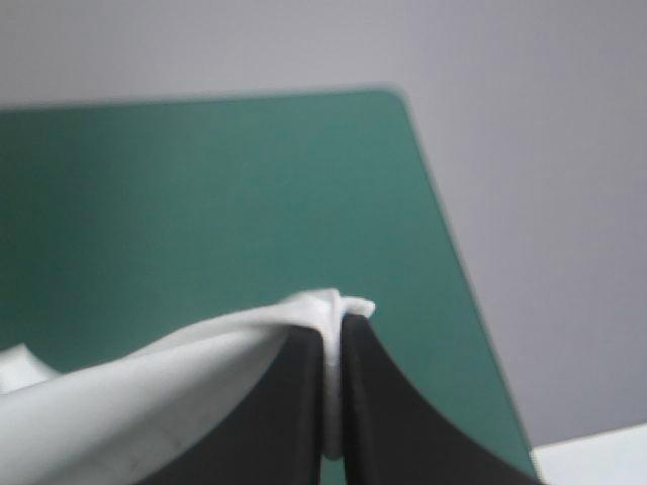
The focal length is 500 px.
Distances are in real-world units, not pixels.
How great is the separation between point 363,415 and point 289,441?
13mm

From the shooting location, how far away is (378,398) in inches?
3.21

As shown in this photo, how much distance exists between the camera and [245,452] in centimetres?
6.6

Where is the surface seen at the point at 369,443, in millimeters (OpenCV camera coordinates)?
(6, 31, 69)

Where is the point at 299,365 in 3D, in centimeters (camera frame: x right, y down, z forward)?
(-0.4, 2.7, 9.3)

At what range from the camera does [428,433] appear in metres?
0.071

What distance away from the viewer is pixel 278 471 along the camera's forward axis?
0.061 m

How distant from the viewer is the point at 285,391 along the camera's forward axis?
0.084m

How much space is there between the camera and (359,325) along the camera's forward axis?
0.363 feet

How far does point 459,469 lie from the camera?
62mm

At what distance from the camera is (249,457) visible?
2.56 inches

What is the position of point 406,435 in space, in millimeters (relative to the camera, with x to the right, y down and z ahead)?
(12, 30, 71)

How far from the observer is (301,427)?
0.074 meters

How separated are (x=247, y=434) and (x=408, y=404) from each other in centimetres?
2.6
